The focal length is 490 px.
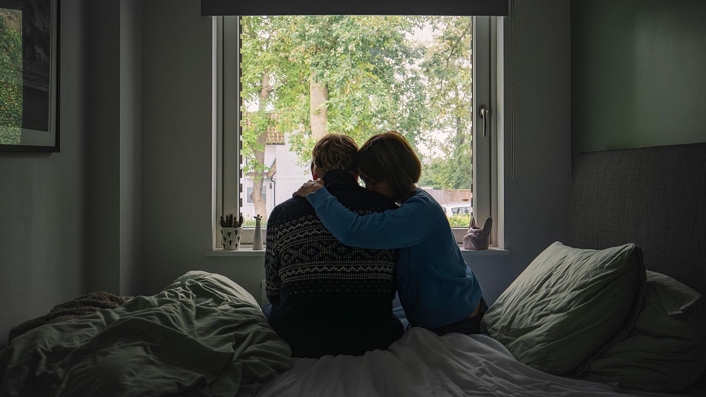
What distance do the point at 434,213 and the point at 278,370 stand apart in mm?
655

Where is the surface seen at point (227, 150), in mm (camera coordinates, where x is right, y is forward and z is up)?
(-667, 2586, 256)

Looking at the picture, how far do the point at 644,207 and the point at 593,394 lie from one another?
0.77 metres

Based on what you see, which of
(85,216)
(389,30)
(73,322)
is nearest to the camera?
(73,322)

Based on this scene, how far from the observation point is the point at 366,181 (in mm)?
1715

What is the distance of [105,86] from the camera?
222 centimetres

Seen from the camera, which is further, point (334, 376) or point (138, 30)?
point (138, 30)

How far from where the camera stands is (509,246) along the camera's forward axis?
2.51 meters

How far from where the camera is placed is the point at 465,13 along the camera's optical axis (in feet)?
8.04

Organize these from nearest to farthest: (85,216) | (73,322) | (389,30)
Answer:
(73,322) → (85,216) → (389,30)

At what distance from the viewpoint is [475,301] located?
1.63 metres

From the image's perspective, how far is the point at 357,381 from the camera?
119 cm

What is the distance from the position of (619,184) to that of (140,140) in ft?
7.10

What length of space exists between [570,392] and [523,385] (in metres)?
0.10

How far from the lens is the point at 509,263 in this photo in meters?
2.52

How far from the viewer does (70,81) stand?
203 cm

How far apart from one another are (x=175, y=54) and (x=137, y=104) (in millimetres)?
321

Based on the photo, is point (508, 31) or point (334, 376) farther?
point (508, 31)

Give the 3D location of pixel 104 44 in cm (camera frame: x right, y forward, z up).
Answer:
(-113, 221, 70)

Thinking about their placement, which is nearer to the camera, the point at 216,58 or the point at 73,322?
the point at 73,322

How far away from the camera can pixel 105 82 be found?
2217 mm

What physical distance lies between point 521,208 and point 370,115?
92cm

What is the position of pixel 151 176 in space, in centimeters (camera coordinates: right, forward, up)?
(-102, 247, 11)
